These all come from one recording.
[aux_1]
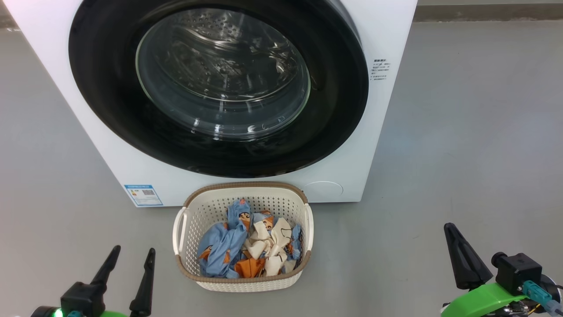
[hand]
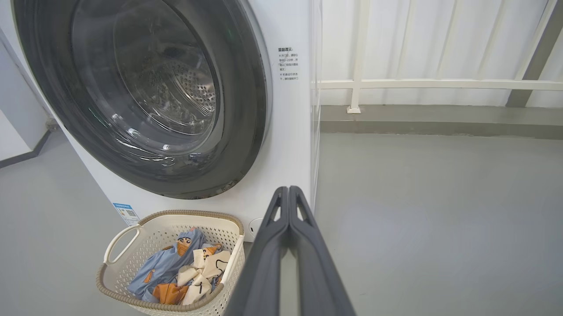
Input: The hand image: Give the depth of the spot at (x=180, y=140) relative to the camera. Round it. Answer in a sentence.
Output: I'd say 48 cm.
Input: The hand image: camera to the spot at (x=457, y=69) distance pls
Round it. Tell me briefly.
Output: Somewhere near 97 cm.
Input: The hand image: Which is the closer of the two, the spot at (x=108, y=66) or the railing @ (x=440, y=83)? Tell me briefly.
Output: Looks like the spot at (x=108, y=66).
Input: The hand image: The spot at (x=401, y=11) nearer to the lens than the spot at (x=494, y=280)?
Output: No.
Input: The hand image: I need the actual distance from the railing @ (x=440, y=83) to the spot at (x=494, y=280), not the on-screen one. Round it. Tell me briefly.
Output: Just about 86 cm.
